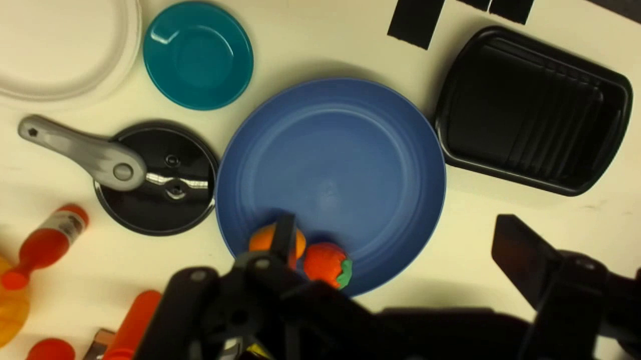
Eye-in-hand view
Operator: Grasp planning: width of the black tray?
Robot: 6.2 inches
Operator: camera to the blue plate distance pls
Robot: 16.2 inches
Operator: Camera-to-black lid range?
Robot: 14.8 inches
